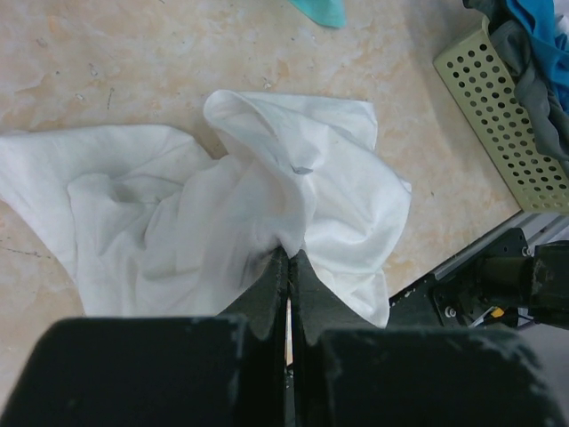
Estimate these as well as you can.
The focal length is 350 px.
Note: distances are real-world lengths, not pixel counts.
**Question:** Pixel column 135, row 52 is how far from pixel column 378, row 181?
**Answer:** 24.8cm.

**Question:** how far is pixel column 258, row 14 from pixel column 147, row 308 in real life
**Answer:** 30.0cm.

**Question:** distance between pixel column 24, row 189 and pixel column 408, row 64?
**Answer:** 42.7cm.

**Question:** How far off is pixel column 258, row 14 from whoever took this picture?
**Answer:** 35.3cm.

